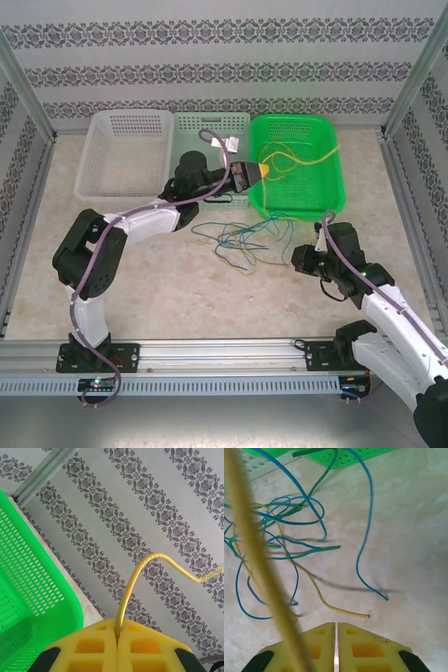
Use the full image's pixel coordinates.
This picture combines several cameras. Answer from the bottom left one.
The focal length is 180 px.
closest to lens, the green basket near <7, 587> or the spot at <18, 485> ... green basket near <7, 587>
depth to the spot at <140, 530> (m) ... 0.58
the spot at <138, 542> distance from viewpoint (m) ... 0.59
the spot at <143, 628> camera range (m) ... 0.08
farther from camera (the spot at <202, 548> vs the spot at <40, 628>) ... spot at <202, 548>
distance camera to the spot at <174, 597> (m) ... 0.59
